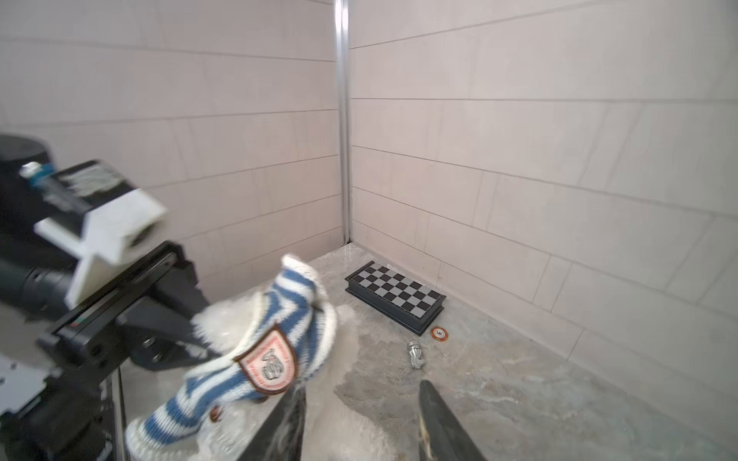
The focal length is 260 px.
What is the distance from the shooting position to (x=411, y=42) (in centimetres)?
63.5

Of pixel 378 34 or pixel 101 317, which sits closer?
pixel 101 317

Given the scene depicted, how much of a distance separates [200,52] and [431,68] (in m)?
0.53

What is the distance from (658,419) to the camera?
45.8 cm

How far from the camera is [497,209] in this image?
0.59 metres

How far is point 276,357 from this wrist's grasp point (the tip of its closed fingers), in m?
0.09

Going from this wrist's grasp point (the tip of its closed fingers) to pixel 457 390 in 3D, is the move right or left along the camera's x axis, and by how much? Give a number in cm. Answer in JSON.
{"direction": "right", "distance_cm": 19.7}

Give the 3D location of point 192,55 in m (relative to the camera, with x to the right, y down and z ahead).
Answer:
(-0.357, -0.397, 0.570)

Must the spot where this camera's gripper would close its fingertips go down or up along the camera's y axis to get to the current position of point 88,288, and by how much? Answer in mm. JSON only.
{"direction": "up", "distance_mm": 28}

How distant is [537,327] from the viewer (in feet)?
1.97

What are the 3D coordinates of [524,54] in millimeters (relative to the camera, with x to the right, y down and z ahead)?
(311, -333, 477)

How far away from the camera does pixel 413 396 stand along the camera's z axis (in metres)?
0.49

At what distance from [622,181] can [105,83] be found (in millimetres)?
945

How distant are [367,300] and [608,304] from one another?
494mm

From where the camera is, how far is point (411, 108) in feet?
2.25

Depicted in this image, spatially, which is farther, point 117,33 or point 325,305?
point 117,33

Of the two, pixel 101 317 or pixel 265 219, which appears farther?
pixel 265 219

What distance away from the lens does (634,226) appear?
433 mm

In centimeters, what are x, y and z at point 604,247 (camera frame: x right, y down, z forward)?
(45.3, -0.2, 47.0)

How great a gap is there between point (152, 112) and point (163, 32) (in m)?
0.15

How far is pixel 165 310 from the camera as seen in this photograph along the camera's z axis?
0.587 ft

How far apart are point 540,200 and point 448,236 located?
0.753 feet

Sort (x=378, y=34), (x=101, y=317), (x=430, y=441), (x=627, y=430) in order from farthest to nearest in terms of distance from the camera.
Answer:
(x=378, y=34) → (x=627, y=430) → (x=101, y=317) → (x=430, y=441)

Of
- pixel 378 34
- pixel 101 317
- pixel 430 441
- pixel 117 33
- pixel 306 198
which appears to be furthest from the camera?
pixel 306 198

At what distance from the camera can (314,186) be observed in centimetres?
87.6

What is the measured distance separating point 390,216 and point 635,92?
1.881 feet

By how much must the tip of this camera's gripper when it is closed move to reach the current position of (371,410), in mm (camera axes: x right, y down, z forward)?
(30, 221, 371)
